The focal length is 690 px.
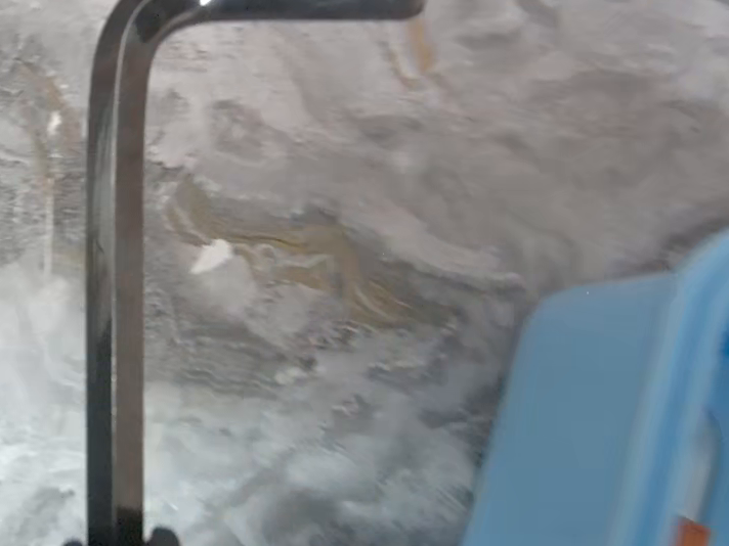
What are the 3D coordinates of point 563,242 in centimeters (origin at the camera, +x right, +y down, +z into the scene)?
(5.3, -1.0, 23.6)

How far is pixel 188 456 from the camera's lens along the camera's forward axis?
0.653ft

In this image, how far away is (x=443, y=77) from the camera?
23.0cm

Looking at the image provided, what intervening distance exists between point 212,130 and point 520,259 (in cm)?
9.6

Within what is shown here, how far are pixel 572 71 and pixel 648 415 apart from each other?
119 mm

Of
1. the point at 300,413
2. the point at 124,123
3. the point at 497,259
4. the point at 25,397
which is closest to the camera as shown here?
the point at 124,123

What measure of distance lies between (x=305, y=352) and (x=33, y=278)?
3.26 inches

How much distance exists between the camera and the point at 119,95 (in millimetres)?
90

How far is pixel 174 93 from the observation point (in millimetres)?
205

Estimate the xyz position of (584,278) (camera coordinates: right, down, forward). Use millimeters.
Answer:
(58, 0, 237)

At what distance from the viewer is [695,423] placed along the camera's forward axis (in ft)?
0.512

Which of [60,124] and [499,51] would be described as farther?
[499,51]

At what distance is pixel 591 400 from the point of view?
0.580 feet

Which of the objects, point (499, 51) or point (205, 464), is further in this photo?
point (499, 51)

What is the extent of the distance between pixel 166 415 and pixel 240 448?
22 mm

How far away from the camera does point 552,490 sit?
0.585 feet

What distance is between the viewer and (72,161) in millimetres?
194

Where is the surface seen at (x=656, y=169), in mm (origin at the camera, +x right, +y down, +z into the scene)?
(79, -31, 246)

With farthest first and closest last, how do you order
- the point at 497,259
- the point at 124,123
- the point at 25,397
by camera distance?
the point at 497,259 > the point at 25,397 > the point at 124,123

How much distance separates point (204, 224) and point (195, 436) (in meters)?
0.058

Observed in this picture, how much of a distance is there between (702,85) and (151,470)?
0.197m

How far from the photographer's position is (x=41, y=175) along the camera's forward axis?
0.191m

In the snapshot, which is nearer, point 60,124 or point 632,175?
point 60,124
